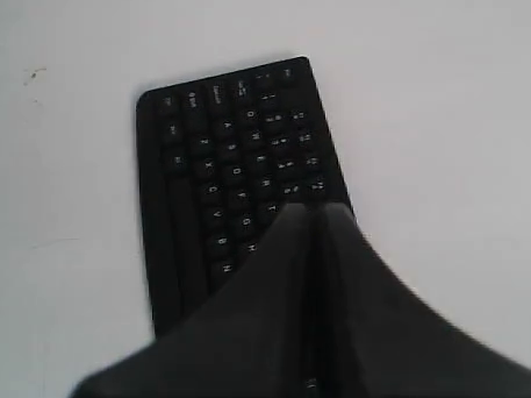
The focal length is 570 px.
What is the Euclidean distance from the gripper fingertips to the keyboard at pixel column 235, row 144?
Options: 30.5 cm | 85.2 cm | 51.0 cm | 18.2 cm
30.5 cm
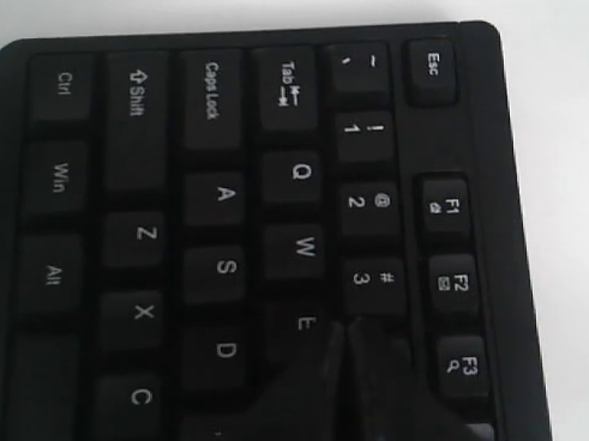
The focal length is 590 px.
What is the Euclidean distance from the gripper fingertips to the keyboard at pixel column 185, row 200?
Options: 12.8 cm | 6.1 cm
6.1 cm
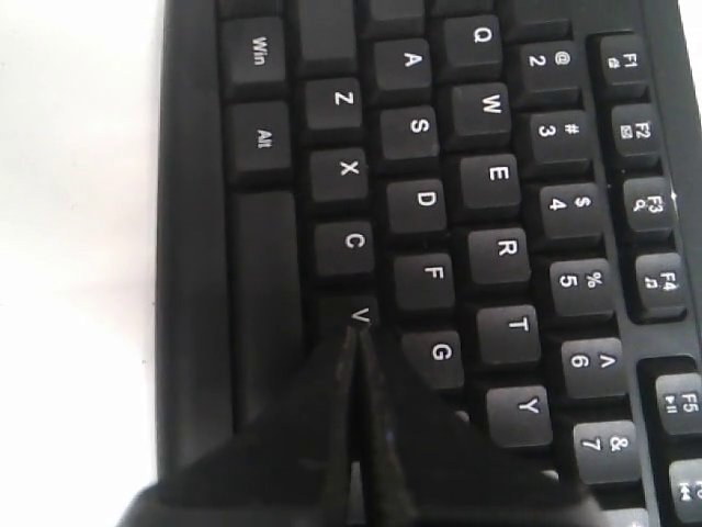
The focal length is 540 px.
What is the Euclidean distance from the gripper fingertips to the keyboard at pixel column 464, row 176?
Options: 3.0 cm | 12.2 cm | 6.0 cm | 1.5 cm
6.0 cm
